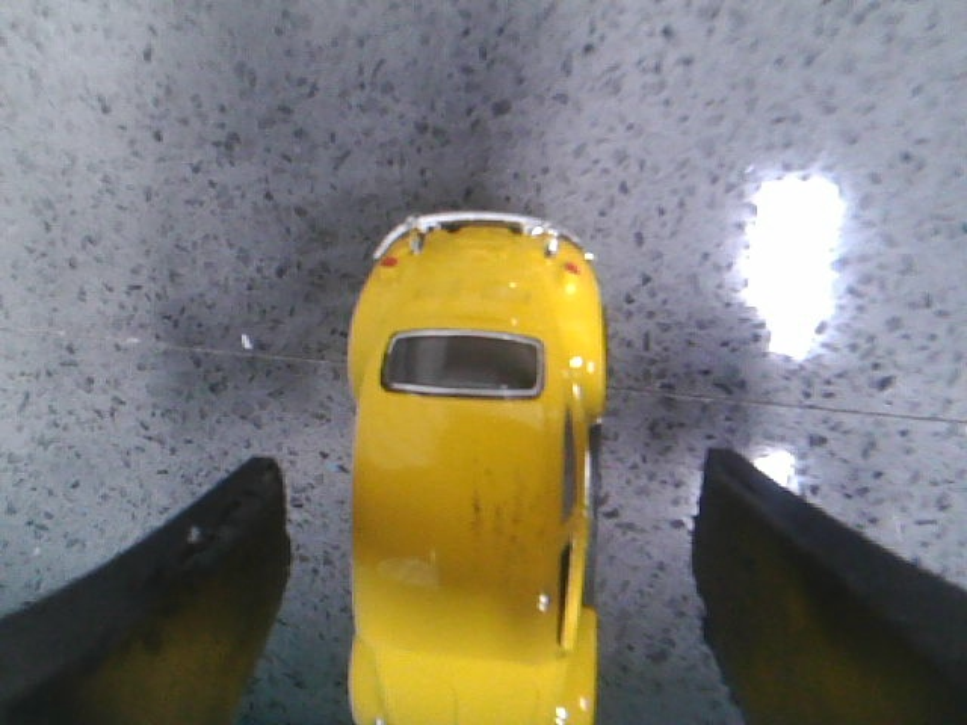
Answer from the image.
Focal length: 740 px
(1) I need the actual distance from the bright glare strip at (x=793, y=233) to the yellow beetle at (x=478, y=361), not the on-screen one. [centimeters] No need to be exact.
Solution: 6
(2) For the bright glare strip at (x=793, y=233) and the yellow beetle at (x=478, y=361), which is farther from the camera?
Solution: bright glare strip
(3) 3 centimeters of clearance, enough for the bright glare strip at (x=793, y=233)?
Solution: Yes.
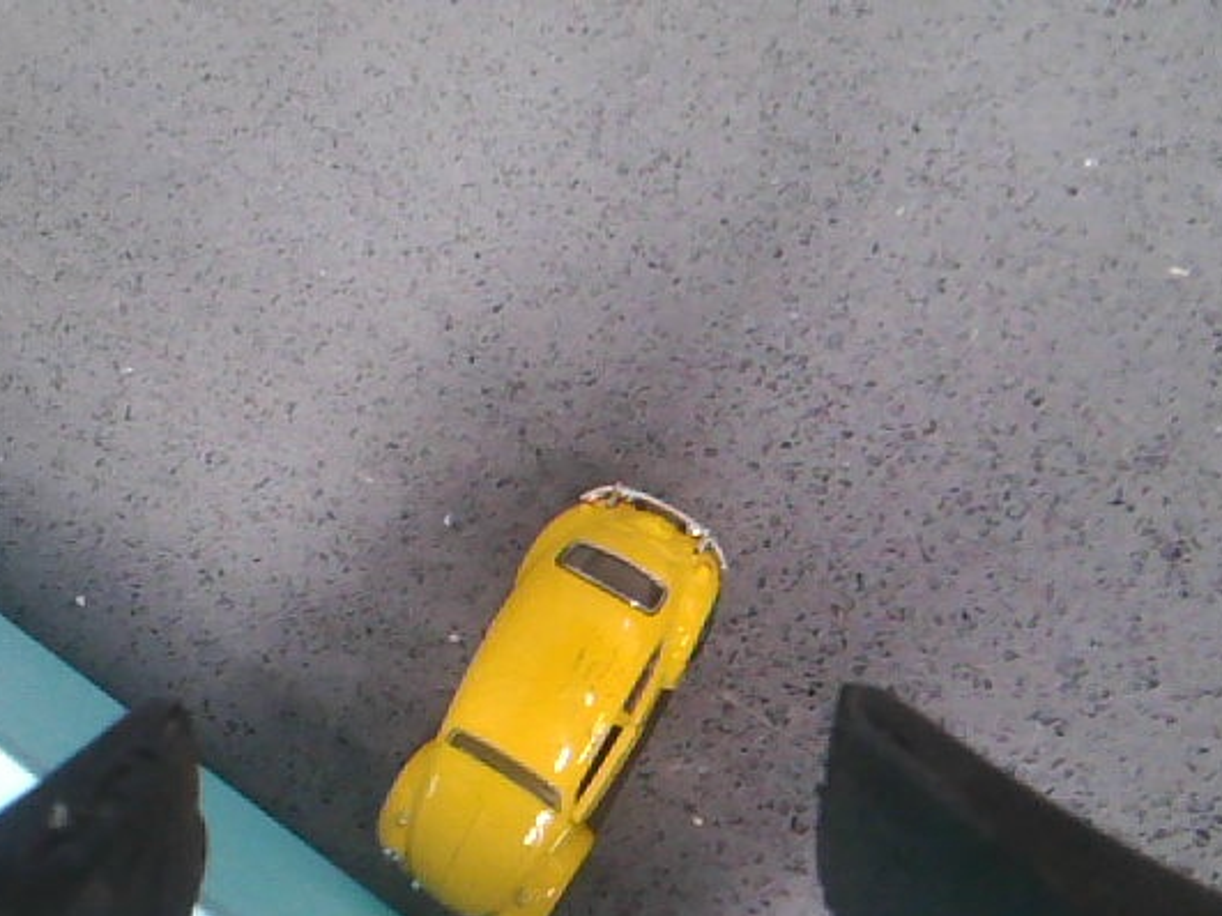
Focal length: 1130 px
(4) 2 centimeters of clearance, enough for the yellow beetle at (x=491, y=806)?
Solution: No.
